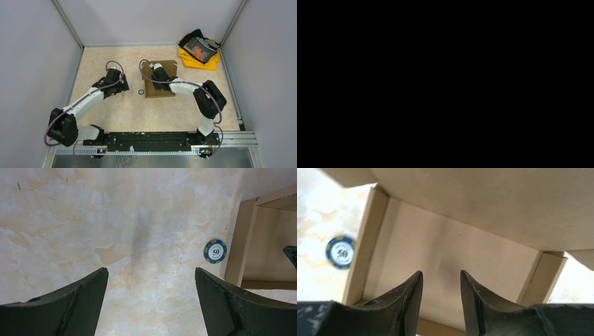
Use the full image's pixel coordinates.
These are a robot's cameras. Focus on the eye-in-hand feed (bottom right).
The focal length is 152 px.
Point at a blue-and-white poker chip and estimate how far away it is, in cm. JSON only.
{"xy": [340, 252], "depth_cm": 17.8}
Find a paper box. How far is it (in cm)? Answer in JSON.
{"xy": [464, 248], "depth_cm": 17.9}
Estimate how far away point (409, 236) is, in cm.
17.6
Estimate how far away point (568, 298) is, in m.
0.189
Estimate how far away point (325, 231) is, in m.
0.175
